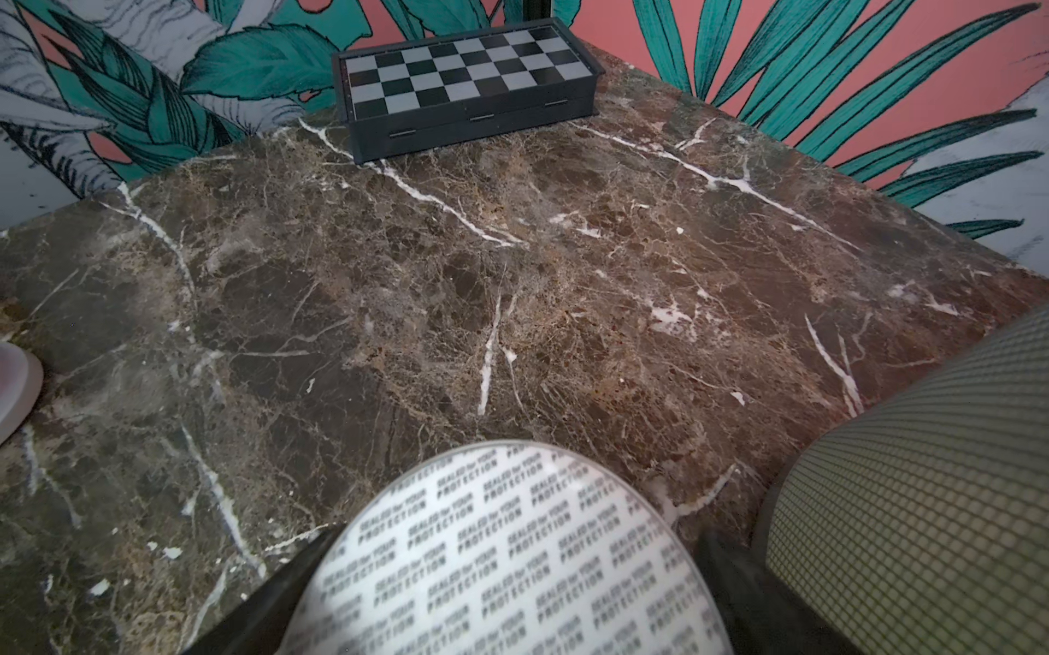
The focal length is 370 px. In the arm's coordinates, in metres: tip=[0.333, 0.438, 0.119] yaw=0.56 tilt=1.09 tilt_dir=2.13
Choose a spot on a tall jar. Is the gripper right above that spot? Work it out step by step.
Tall jar: pixel (500, 557)
Where the gripper would land: (521, 545)
Gap right in the picture: about -0.004 m
Gap up in the picture: about -0.005 m
Picture right, in the arm's axes = (cos(yaw), sin(yaw)) = (cos(0.56), sin(0.56)) = (0.847, 0.531)
Picture up, in the arm's axes = (-sin(yaw), cos(yaw)) = (-0.531, 0.847)
Move = gap right * picture right + gap up * picture up = -0.004 * (0.847, 0.531) + (-0.005) * (-0.531, 0.847) = (-0.001, -0.006) m
New position = tip + move = (0.333, 0.438) + (-0.001, -0.006) = (0.332, 0.432) m
Distance to move = sqrt((-0.001)^2 + (-0.006)^2) = 0.006 m
Lined up (within 0.02 m)? 0.006 < 0.02, so yes
